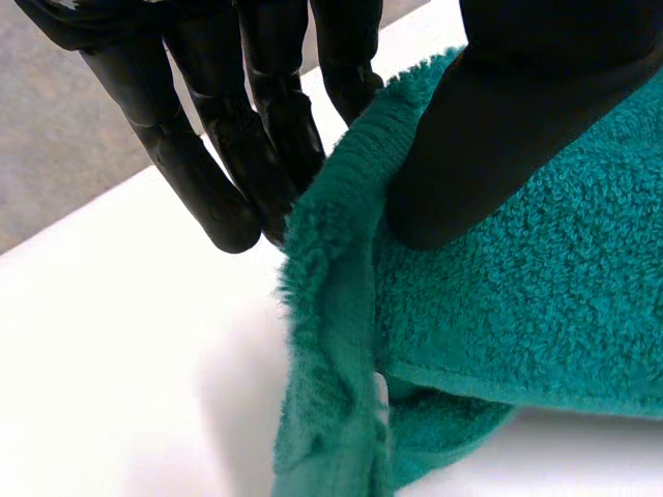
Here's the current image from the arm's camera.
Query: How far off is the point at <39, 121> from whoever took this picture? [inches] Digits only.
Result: 20.2
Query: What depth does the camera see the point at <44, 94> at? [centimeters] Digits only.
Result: 50.3
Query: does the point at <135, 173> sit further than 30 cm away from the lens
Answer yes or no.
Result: yes
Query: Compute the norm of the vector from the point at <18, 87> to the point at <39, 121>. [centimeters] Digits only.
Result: 4.3
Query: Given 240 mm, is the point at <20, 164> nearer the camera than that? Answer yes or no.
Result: no
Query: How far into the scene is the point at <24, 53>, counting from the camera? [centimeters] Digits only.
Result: 47.2
